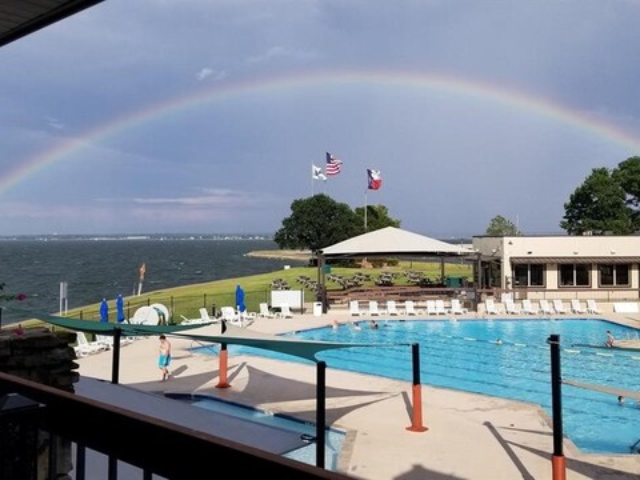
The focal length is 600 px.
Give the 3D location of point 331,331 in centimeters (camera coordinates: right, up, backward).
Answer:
(47, -369, -2416)

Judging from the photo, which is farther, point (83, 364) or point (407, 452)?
point (83, 364)

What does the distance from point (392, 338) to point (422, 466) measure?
14.2 m

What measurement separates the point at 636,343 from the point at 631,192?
1994 inches

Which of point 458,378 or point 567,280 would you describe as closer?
point 458,378

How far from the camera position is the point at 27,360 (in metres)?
5.80

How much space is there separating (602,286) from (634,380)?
17276mm

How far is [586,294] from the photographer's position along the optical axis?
31.8 metres

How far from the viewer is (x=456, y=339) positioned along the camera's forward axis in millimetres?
22369

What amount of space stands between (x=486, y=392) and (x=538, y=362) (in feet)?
13.6

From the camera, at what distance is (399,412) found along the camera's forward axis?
1189 cm

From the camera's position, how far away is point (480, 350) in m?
20.8

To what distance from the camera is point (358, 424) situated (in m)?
11.1

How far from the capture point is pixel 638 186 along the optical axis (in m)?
62.3

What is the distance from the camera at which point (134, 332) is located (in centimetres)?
1257

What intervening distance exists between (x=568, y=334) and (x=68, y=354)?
21.7m

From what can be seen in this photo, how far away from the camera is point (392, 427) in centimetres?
1092

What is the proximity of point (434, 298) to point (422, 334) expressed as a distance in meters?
6.43

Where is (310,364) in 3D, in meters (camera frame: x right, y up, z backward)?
(-0.28, -3.63, -17.47)

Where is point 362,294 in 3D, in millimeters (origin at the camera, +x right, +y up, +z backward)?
(2131, -2725, -30122)

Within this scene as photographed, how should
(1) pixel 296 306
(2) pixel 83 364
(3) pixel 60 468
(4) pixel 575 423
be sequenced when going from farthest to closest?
(1) pixel 296 306, (2) pixel 83 364, (4) pixel 575 423, (3) pixel 60 468

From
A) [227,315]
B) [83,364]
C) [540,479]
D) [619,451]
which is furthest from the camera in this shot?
[227,315]

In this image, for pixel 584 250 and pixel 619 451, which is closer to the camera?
pixel 619 451
